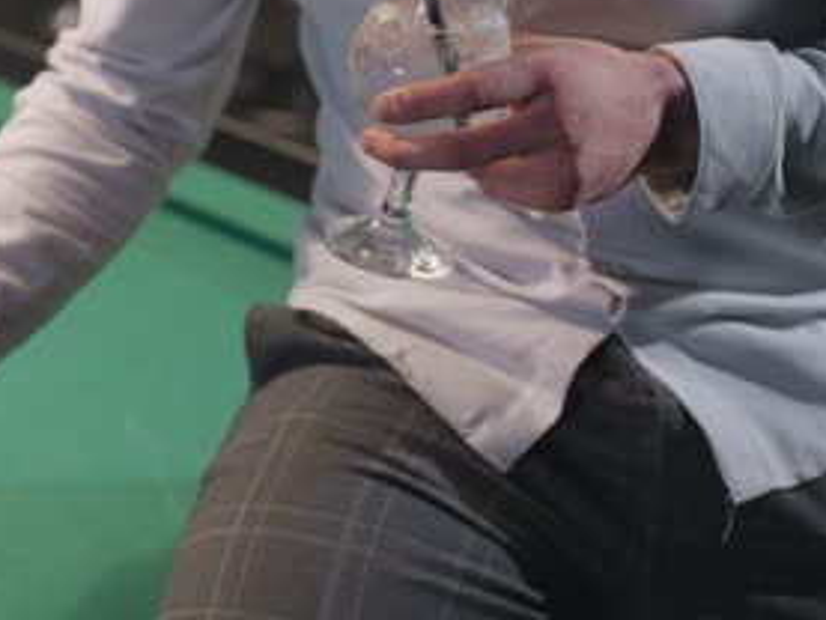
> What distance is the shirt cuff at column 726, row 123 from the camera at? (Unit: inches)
Approx. 39.9 inches.
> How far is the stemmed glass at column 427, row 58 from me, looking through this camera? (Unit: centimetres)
Approx. 103.4 centimetres.
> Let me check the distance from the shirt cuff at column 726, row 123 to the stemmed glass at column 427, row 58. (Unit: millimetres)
Approx. 157 millimetres.
